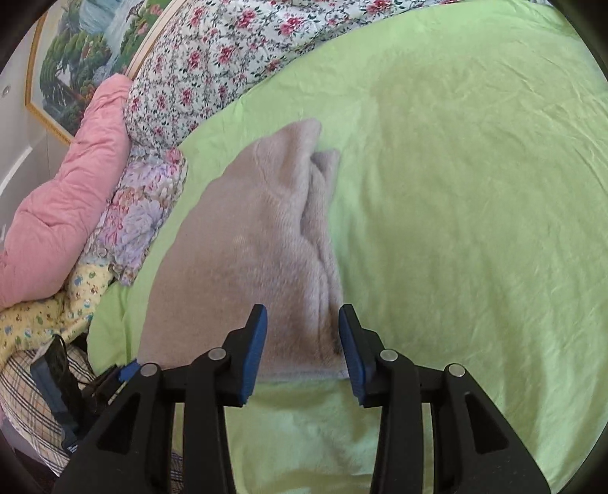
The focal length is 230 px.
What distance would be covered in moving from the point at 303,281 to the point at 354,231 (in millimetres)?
78

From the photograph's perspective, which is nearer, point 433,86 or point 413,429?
point 413,429

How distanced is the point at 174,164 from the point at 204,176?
211 millimetres

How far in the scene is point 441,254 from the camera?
12.1 cm

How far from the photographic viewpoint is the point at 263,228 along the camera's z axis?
0.540 ft

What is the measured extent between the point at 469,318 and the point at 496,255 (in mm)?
38

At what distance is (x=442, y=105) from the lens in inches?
7.05

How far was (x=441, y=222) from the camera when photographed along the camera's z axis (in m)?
0.131

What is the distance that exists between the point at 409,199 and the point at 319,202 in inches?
2.77

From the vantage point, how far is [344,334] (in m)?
0.100

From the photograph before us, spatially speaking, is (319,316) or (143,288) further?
(143,288)

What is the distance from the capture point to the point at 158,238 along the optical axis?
0.568 metres

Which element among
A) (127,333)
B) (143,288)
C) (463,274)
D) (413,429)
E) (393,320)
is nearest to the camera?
(413,429)

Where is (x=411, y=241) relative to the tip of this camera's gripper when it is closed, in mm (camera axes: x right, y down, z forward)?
(72, -42, 14)

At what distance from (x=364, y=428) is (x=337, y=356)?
1.94 inches

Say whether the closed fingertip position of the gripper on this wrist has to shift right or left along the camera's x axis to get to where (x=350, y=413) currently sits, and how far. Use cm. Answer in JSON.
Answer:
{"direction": "right", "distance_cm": 2.8}

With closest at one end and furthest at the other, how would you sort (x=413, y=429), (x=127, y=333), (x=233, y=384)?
(x=413, y=429)
(x=233, y=384)
(x=127, y=333)

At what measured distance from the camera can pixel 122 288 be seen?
0.526 m

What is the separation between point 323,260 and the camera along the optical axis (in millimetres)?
141

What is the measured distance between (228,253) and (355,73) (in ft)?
1.278

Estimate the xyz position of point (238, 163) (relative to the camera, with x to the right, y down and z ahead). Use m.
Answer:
(-0.078, -0.109, 0.271)

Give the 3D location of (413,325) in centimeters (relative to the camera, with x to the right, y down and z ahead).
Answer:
(6.3, 4.2, 11.5)

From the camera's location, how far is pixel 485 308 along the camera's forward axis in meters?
0.087

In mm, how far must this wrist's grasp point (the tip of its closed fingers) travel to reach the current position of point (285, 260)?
35

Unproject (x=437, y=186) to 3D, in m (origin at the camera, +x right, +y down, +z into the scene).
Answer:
(0.100, -0.047, 0.147)

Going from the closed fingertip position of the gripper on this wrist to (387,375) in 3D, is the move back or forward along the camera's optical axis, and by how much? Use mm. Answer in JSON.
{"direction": "back", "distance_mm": 61}

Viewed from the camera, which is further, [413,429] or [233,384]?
[233,384]
